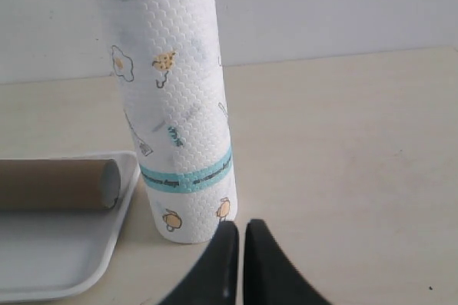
(1) Looking at this photo, which direction (right or left) should the gripper shift to line up with the tray near <55, 253>?
Solution: Left.
(2) Benchmarked against the roll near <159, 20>, is the tray near <55, 253> farther or closer from the viewer's standpoint?
Solution: Farther.
(3) In relation to the tray near <55, 253>, is the roll right or left in the image?
Solution: Right.
